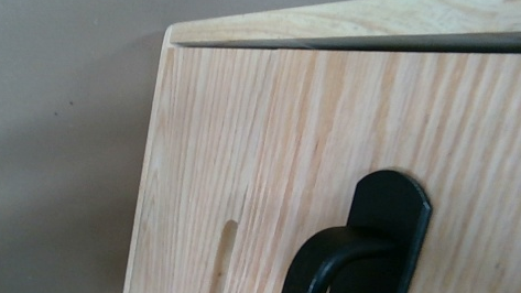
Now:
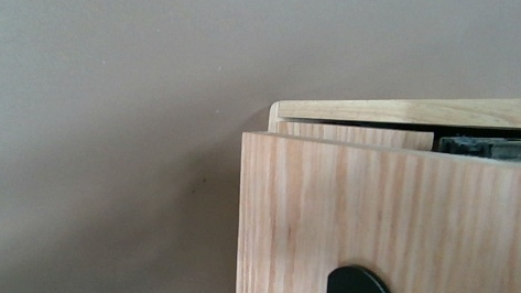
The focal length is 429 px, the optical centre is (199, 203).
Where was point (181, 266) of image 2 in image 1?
[33, 199]
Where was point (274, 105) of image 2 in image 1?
[169, 28]
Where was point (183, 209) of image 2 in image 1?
[41, 133]
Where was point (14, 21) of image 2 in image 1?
out of view
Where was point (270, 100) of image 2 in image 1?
[165, 24]
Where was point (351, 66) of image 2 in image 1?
[271, 6]
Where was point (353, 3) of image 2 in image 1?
out of view
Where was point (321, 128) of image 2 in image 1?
[200, 52]
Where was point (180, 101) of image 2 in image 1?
out of view
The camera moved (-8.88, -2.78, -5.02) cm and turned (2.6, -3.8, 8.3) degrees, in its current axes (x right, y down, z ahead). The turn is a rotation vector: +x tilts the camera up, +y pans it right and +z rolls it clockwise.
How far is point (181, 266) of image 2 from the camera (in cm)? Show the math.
Match in image 1: (33, 199)
Lens distortion: small
Without the rotation = (33, 199) rotated by (-2.6, 3.8, -8.3) degrees = (67, 240)
Parallax in x = 67 - 181 = -114 px
Pixels from centre = 67 - 199 = -132 px
Depth = (focal length * move right - pixels from centre * move ahead) / parallax = (429 * (-8.88) - (-132) * (-5.02)) / (-114) = (-3809.52 - 662.64) / (-114) = -4472.16 / (-114) = 39.2 cm
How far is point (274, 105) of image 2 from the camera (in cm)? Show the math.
Match in image 1: (169, 28)
Lens distortion: small
Without the rotation = (169, 28) rotated by (-2.6, 3.8, -8.3) degrees = (175, 55)
Parallax in x = 175 - 274 = -99 px
Pixels from centre = 175 - 199 = -24 px
Depth = (focal length * move right - pixels from centre * move ahead) / parallax = (429 * (-8.88) - (-24) * (-5.02)) / (-99) = (-3809.52 - 120.48) / (-99) = -3930 / (-99) = 39.7 cm
